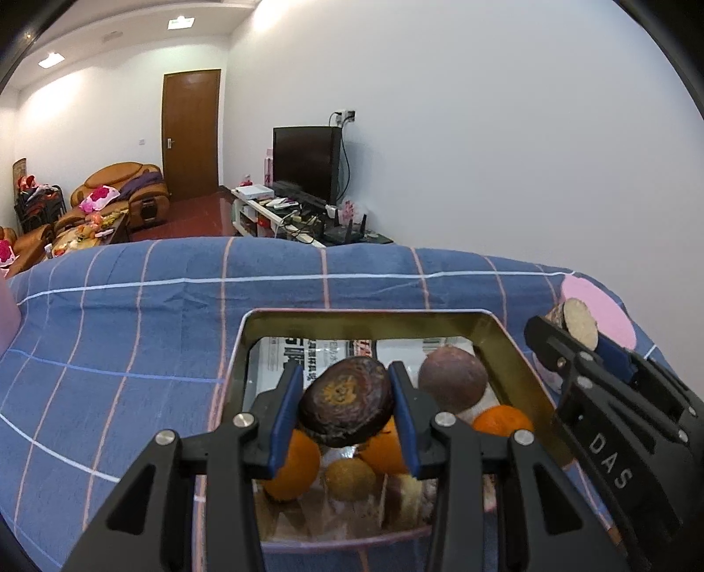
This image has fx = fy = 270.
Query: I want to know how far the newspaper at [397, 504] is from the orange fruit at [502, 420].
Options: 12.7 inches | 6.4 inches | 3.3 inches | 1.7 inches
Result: 3.3 inches
